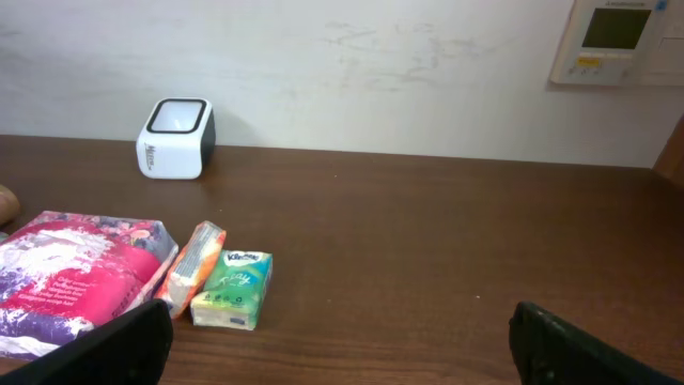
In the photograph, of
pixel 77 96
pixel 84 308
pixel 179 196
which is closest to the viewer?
pixel 84 308

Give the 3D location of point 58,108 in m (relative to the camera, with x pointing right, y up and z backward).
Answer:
(-0.496, 0.146, -0.606)

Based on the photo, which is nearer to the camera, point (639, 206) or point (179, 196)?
point (179, 196)

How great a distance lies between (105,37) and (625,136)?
2.916 feet

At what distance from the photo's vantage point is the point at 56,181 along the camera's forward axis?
1.614ft

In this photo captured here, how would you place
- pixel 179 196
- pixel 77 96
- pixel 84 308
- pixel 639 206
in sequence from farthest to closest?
pixel 77 96 → pixel 639 206 → pixel 179 196 → pixel 84 308

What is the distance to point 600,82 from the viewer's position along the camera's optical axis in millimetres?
545

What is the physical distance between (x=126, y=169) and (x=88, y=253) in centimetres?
30.2

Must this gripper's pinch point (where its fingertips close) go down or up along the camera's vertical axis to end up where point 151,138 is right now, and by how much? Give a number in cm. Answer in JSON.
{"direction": "up", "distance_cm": 10.9}

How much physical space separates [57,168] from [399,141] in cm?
55.0

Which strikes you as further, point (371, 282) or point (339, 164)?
point (339, 164)

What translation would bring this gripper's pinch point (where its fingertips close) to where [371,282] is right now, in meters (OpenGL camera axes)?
(0.032, -0.056, -0.250)

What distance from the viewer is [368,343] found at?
283 mm

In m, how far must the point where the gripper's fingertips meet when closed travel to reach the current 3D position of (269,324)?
0.224

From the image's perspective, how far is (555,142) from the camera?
2.008 feet

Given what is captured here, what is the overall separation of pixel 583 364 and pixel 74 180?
0.607 metres

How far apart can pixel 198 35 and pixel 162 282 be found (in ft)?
1.349

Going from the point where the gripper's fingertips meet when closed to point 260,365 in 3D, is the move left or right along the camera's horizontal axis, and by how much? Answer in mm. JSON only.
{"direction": "left", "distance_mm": 60}

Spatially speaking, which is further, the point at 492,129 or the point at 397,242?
the point at 492,129

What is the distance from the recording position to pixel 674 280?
0.371 meters

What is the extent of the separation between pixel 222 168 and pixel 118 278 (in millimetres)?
306

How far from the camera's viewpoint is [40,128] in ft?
2.058

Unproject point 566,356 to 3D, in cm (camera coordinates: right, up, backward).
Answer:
(4.8, -3.5, -7.2)

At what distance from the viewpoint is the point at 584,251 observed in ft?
1.331

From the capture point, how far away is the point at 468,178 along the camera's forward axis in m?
0.562

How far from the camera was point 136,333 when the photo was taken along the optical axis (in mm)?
79

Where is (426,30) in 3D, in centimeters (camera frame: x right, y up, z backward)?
(13.4, 24.4, -52.5)
